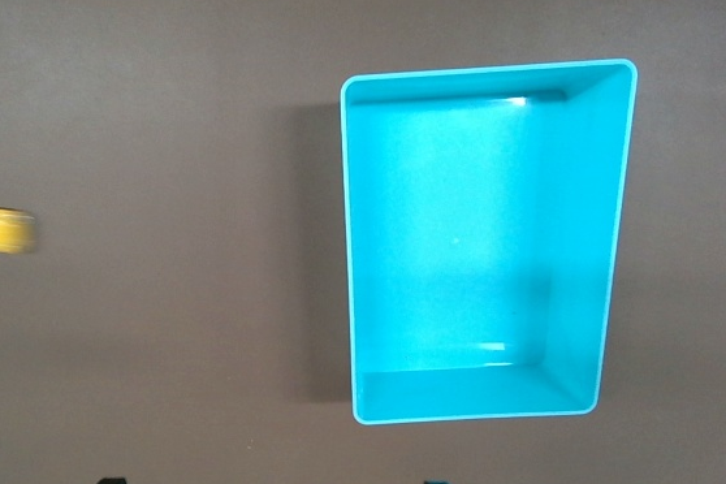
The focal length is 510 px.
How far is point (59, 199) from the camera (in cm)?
54.3
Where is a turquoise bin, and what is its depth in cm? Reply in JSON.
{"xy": [484, 172], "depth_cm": 53.0}
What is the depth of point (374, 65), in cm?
50.1
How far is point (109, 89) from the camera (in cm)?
51.0
